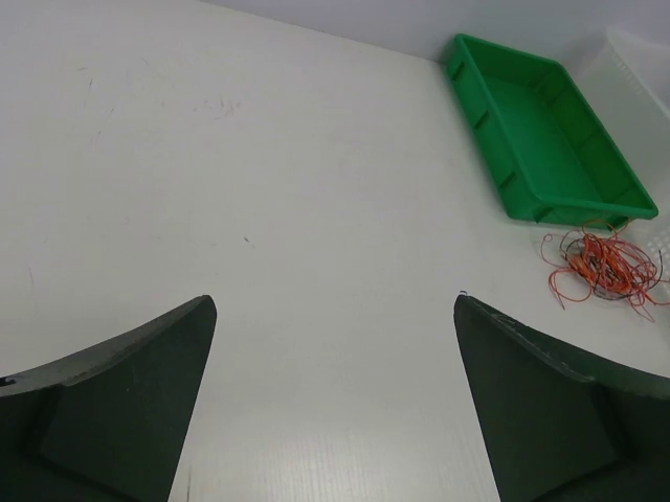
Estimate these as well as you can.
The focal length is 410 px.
What's nearer the camera in this picture, pixel (479, 243) or pixel (393, 364)?
A) pixel (479, 243) B) pixel (393, 364)
B)
Depth to pixel (454, 168), please.
A) 59.3 centimetres B) 96.3 centimetres
A)
Please report the distance between the lens and pixel (513, 393).
A) 10.1 centimetres B) 21.3 centimetres
A)
For pixel (287, 199) and pixel (351, 157), whose distance to the camera is larger?
A) pixel (351, 157) B) pixel (287, 199)
A)
Range to pixel (509, 167)?
A) 57.2 centimetres B) 28.6 centimetres
A)
